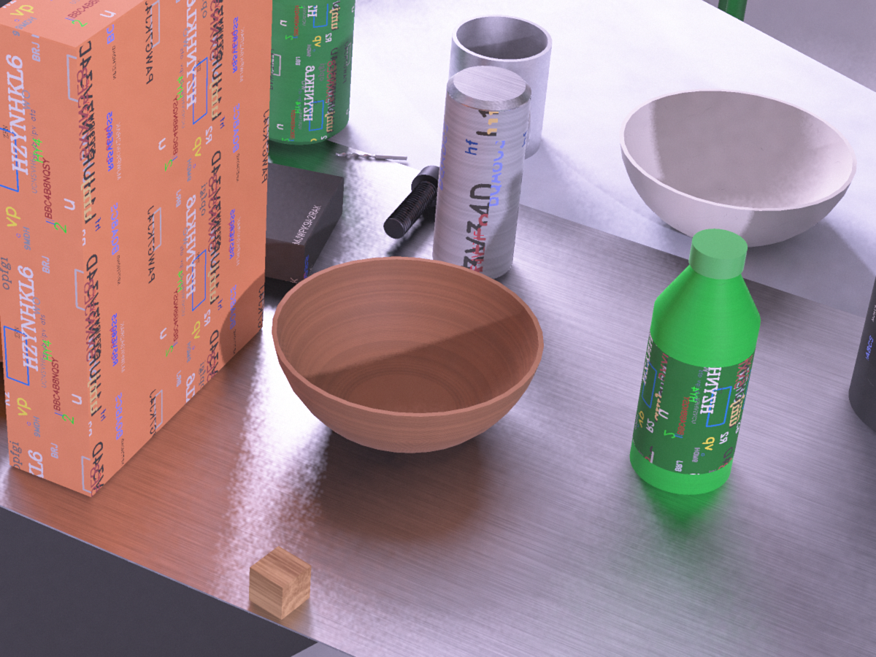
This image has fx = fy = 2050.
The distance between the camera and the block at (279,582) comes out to 105 cm.
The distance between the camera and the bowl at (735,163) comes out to 145 cm.
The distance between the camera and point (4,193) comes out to 104 cm.
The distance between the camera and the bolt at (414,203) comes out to 137 cm.
